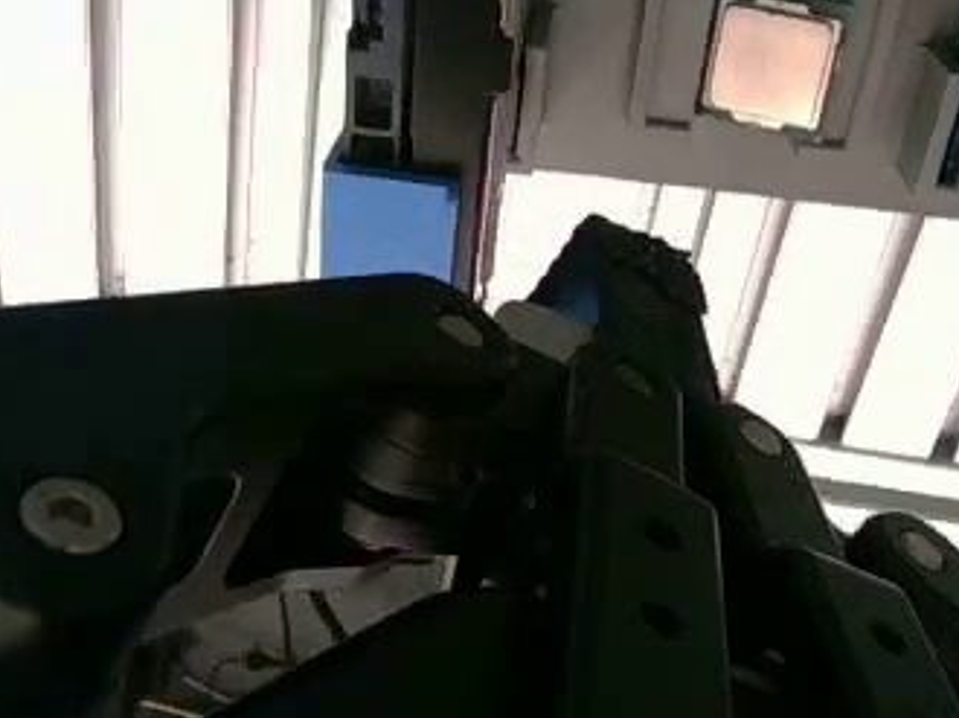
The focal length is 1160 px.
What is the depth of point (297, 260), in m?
0.36
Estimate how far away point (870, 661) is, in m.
0.09
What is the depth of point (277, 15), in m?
0.32
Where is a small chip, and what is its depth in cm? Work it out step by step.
Position in the image: (774, 47)
Edges: (758, 126), (783, 0)
Size in the image = sqrt((783 - 758)^2 + (126 - 0)^2) = 128 px
Real size ≈ 3.3 cm
Distance from the camera = focal length * real size / size in the image = 1160 * 3.3 / 128 = 29.9 cm
